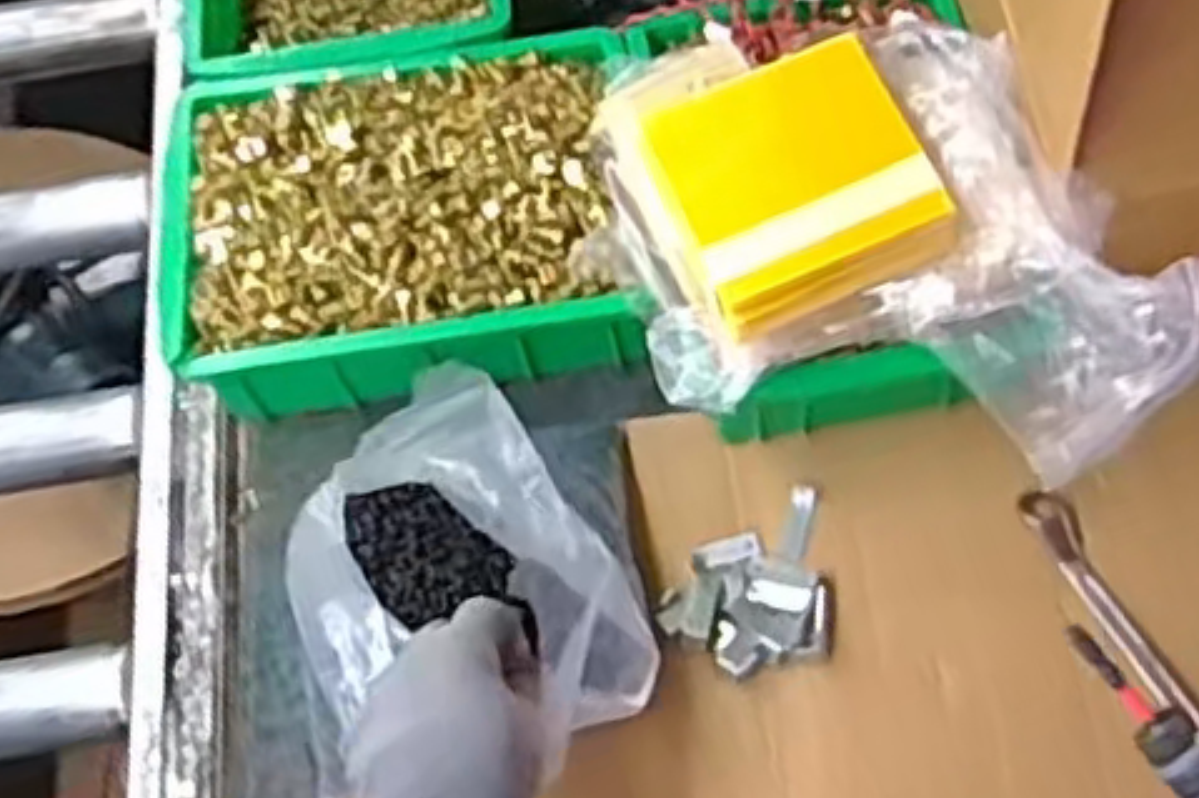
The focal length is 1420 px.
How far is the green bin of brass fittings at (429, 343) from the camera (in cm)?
74.4
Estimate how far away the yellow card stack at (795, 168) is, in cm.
65.4
